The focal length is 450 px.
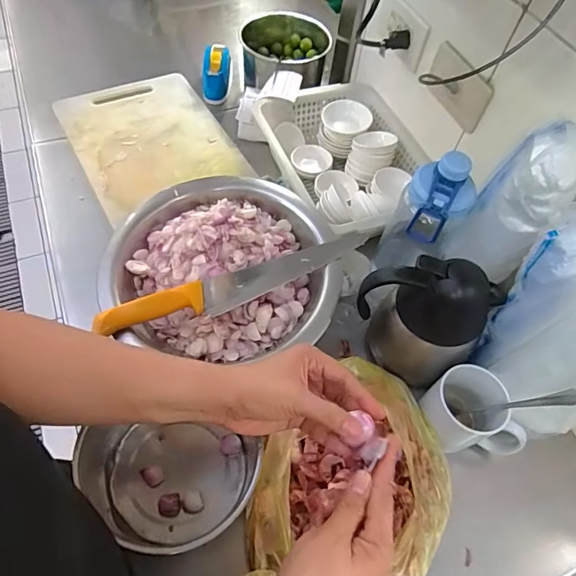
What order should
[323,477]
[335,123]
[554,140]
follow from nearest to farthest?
1. [554,140]
2. [323,477]
3. [335,123]

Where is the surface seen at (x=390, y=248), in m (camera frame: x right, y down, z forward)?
(0.157, -0.061, 0.694)

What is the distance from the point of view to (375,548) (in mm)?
332

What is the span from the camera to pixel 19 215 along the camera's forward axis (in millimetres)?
1774

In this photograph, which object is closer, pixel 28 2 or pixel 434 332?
pixel 434 332

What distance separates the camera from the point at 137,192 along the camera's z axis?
0.738 metres

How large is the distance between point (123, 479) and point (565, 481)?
1.839ft

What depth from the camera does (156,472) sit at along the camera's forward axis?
0.522 m

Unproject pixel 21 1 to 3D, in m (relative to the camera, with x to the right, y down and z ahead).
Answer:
(-0.654, -0.703, 1.107)

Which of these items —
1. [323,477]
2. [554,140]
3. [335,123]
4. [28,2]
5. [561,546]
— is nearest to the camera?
[554,140]

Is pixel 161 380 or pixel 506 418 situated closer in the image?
pixel 161 380

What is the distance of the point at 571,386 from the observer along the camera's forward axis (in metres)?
0.472

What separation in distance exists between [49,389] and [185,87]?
2.377ft

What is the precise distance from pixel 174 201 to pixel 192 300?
0.180 meters

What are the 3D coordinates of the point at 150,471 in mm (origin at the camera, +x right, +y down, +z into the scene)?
(-159, 212, 522)

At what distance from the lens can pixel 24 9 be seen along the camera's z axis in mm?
1113

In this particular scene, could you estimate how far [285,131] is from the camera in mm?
804

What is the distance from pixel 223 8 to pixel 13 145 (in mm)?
1278

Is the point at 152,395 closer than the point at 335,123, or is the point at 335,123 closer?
the point at 152,395

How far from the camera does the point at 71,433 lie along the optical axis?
45.2 cm

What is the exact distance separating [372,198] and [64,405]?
51.6cm

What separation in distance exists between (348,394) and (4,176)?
6.696 ft

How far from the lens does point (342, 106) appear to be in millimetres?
812
